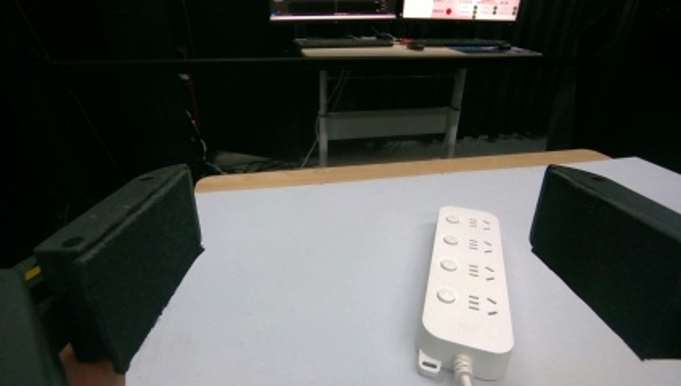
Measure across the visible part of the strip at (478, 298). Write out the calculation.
Physical size ~ 6.8 cm
Edge pixels: (426, 291), (507, 303)
Apparent size = sqrt((507 - 426)**2 + (303 - 291)**2) = 82 px
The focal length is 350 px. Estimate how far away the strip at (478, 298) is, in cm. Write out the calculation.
Distance = focal length * physical size / apparent size = 350 * 6.8 / 82 = 29.0 cm
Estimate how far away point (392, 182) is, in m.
0.562
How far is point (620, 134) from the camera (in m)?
1.264
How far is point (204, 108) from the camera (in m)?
2.217
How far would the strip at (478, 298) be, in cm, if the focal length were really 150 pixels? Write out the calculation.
Distance = focal length * physical size / apparent size = 150 * 6.8 / 82 = 12.4 cm
